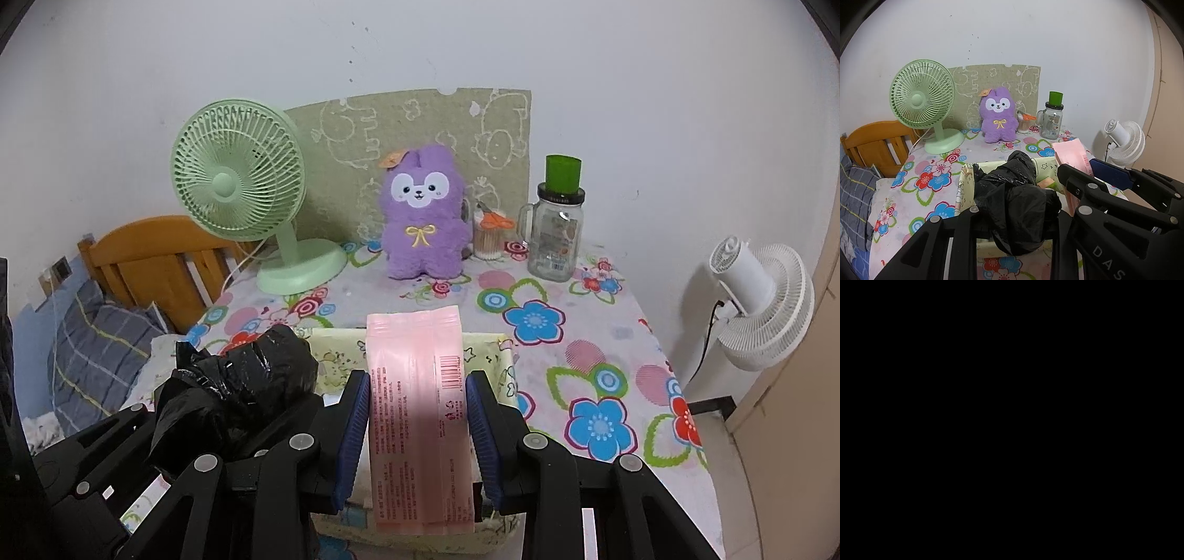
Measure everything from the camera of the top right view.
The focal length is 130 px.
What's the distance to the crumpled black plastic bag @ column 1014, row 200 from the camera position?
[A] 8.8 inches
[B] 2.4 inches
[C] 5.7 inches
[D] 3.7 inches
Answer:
[B]
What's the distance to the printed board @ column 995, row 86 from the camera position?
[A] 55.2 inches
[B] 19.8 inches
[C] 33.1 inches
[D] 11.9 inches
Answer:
[B]
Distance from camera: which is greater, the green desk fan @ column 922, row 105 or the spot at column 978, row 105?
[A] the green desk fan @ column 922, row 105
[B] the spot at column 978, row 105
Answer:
[B]
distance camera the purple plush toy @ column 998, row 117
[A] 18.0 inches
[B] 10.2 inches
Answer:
[A]
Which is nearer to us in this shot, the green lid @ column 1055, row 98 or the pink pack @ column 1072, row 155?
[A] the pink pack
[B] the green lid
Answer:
[A]
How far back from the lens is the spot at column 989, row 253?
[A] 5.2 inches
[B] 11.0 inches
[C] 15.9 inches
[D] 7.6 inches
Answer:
[A]
